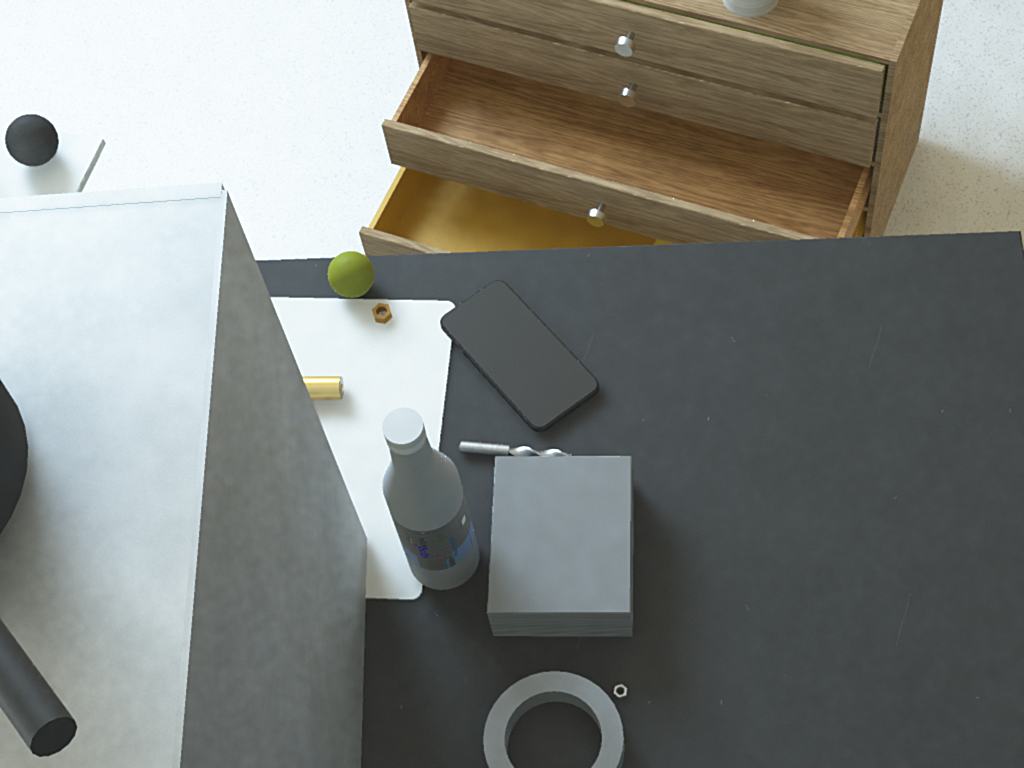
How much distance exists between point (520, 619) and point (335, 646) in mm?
164

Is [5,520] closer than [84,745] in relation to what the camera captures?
No

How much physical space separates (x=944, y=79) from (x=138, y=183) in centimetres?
128.2

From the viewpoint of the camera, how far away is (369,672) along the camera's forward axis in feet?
4.548

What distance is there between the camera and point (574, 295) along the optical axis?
154.9 centimetres

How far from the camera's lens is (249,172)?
270.3 centimetres

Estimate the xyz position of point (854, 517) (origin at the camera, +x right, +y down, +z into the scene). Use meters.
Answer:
(0.284, 0.111, 1.414)

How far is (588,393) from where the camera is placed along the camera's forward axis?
1.485 meters

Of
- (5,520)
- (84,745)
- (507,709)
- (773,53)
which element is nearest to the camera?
(84,745)

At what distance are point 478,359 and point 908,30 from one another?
85.4cm

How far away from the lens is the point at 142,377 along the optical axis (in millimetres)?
955

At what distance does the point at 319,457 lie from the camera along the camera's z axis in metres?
1.253

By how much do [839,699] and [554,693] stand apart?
0.735 ft

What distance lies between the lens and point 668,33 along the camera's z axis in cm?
214.4

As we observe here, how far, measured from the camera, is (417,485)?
4.176 ft

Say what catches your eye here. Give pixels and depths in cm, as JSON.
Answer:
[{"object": "box", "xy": [562, 546], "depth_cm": 137.0}, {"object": "bottle", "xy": [427, 505], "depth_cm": 128.7}]

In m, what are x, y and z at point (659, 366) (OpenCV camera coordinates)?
(0.130, -0.015, 1.503)

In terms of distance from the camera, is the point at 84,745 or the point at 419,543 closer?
the point at 84,745
